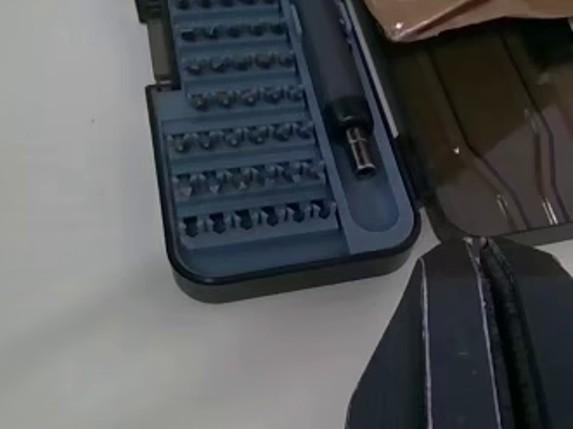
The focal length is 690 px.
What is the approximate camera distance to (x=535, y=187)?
0.232 m

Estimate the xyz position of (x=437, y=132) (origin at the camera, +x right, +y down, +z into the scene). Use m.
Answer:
(0.055, -0.029, 0.243)

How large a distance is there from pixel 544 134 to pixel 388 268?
8.4 cm

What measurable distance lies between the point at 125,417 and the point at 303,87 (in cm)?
12.4

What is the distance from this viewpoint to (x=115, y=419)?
19.1 cm

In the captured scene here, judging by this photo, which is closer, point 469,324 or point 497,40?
point 469,324

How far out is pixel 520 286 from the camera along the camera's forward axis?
0.072m

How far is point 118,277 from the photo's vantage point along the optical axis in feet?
0.706

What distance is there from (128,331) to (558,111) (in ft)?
0.566

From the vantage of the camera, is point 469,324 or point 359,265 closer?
point 469,324

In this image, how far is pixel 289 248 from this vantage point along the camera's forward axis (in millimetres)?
210

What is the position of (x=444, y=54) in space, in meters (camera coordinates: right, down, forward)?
(0.062, -0.062, 0.262)

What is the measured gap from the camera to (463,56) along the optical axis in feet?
0.862

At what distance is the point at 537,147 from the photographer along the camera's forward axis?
24.2 cm

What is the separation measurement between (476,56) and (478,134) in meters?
0.039

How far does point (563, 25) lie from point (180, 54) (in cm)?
15.6

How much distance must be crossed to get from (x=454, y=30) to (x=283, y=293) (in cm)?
13.1

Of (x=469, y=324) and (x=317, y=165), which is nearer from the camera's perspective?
(x=469, y=324)

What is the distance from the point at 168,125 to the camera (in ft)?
0.759

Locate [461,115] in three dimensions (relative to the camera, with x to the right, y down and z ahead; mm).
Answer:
(65, -37, 248)

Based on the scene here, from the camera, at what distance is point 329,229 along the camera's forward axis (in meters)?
0.213
